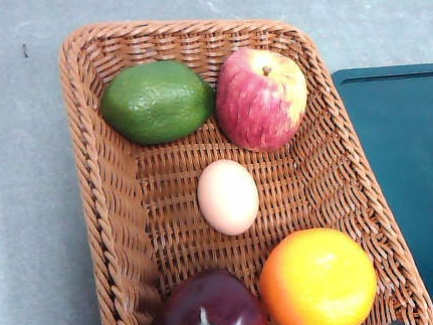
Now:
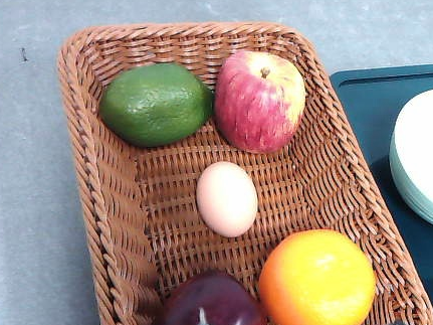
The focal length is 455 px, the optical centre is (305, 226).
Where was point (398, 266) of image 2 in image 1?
[399, 265]
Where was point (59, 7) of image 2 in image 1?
[60, 4]
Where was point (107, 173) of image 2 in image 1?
[109, 171]
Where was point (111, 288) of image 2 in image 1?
[111, 286]
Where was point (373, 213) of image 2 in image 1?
[374, 212]
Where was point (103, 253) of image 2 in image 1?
[104, 250]
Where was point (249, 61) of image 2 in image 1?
[251, 59]
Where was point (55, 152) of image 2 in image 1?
[56, 149]
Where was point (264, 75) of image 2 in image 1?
[266, 73]
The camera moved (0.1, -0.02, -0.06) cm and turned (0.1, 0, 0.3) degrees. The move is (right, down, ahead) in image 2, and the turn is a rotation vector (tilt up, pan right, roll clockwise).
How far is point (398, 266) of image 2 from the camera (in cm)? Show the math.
In image 1: (399, 265)
Lens distortion: small
Corrected for the turn = (399, 265) rotated by (-0.1, 0, -0.3) degrees = (399, 265)
Disparity in x = 399 - 398 = 1 px, too small to triangulate
Depth ≈ 31.8 cm
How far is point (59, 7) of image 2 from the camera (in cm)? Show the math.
In image 1: (60, 4)
Lens distortion: small
Corrected for the turn = (60, 4) rotated by (-0.1, 0, -0.3) degrees = (59, 6)
Disparity in y = 6 - 7 = -1 px, too small to triangulate
Depth ≈ 42.5 cm
